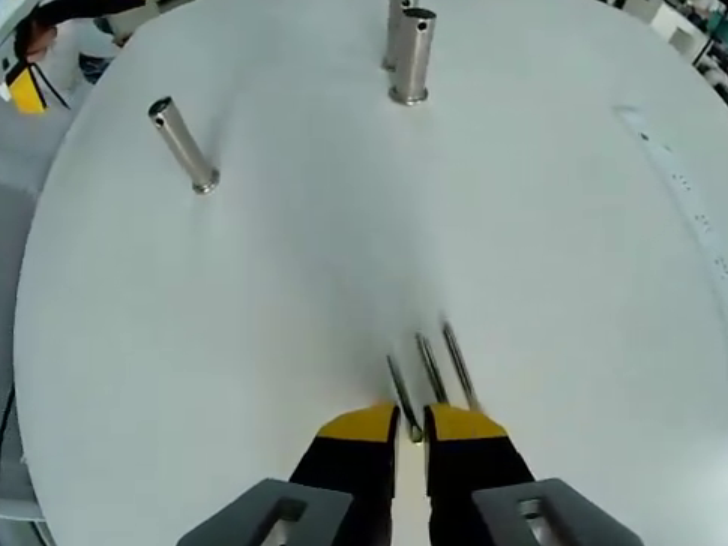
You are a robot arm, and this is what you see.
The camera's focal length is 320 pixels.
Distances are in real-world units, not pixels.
point-to-point distance the spot at pixel <339, 5>–the spot at pixel <150, 417>: 40 cm
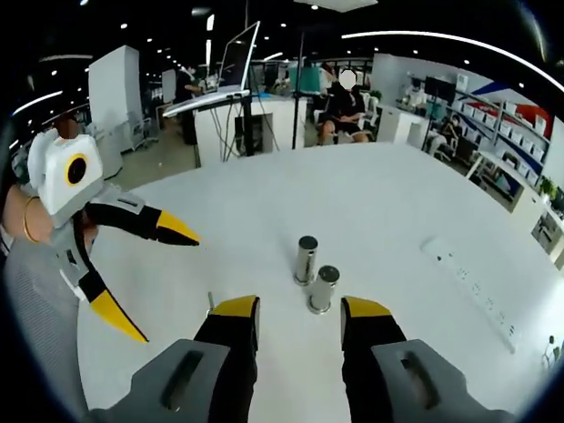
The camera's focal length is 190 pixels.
point-to-point distance the spot at pixel <265, 344>–the spot at pixel <229, 229>: 18 cm
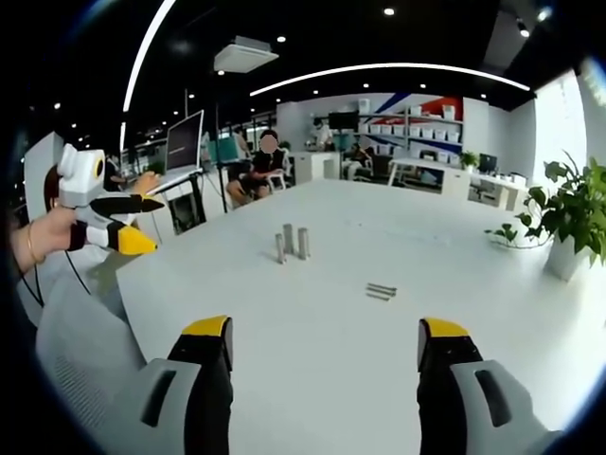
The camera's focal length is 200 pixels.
point-to-point distance the spot at pixel <208, 377>–the spot at pixel <280, 166>: 265 cm
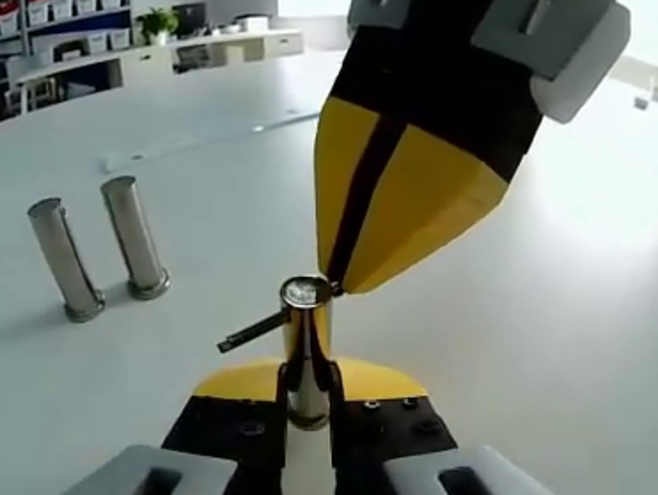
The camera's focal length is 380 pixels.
point-to-point distance the spot at pixel <563, 325>–the spot at pixel <387, 217>: 15 cm
